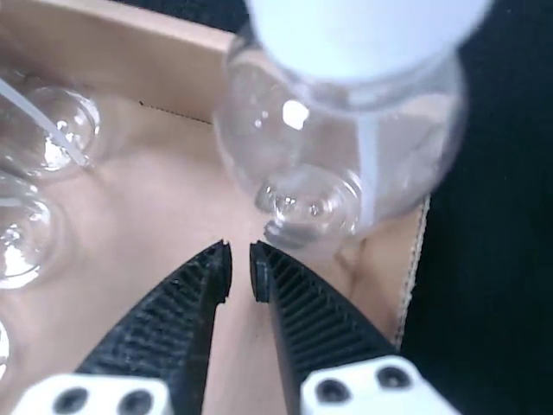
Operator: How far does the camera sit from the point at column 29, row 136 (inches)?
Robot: 6.3 inches.
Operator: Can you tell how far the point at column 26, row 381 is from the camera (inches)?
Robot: 5.6 inches.
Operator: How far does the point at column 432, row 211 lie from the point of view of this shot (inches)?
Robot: 5.8 inches.
